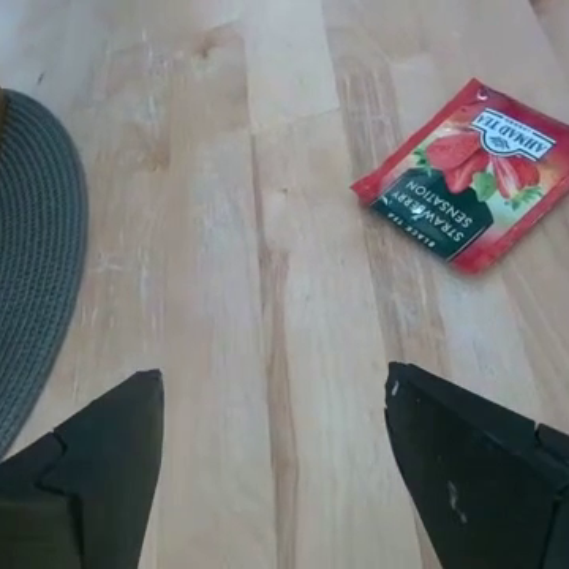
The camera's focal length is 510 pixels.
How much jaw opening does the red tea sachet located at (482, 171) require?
Maybe 7.2 centimeters.
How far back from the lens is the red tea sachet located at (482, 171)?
I'd say 20.6 centimeters.
